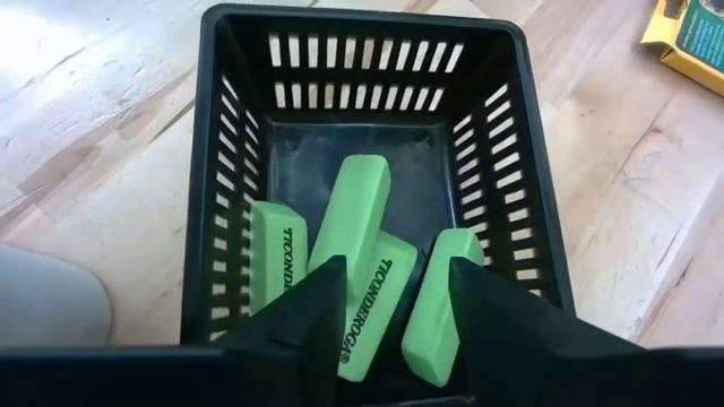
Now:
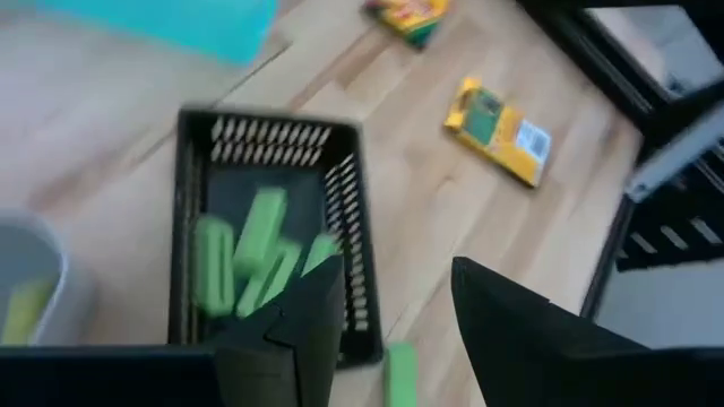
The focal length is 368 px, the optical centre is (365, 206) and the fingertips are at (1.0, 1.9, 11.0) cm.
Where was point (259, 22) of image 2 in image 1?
out of view
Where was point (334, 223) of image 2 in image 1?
[472, 207]
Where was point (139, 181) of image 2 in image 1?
[167, 150]
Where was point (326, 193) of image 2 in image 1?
[455, 159]
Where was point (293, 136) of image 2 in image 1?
[401, 60]
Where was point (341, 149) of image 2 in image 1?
[483, 79]
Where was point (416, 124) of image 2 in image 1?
[590, 46]
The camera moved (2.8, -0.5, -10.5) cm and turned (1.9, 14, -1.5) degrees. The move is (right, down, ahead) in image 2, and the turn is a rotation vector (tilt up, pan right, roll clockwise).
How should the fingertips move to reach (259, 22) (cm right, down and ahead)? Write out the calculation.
Same point in image 1: out of view, so can't triangulate
Depth ≈ 24.3 cm
Right of the camera ≈ -7.0 cm
Down from the camera ≈ -12.4 cm
Offset = (right, down, depth) - fingertips = (-7.0, -12.4, 24.3) - (1.0, 1.9, 11.0) = (-8.0, -14.3, 13.3) cm
Between the fingers? no
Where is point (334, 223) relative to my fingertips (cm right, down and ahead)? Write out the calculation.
Same point in image 1: (472, 207)
Lens distortion: small
With the camera's turn undone = (472, 207) rotated by (-1.9, -14, 1.5) degrees = (379, 221)
Shift in x = 379 - 334 = 45 px
Pixels from centre = 379 - 365 = 14 px
Depth = (focal length · move right - pixels from centre · move ahead) / shift = (368 · 2.8 - 14 · (-10.5)) / 45 = (1030.4 - (-147)) / 45 = 1177.4 / 45 = 26.2 cm
Right of the camera = (x - centre x) · depth / focal length = (334 - 365) · 26.2 / 368 = -2.2 cm
Down from the camera = (y - centre y) · depth / focal length = (223 - 206) · 26.2 / 368 = 1.2 cm
Offset = (right, down, depth) - fingertips = (-2.2, 1.2, 26.2) - (1.0, 1.9, 11.0) = (-3.2, -0.7, 15.2) cm
Between the fingers? no
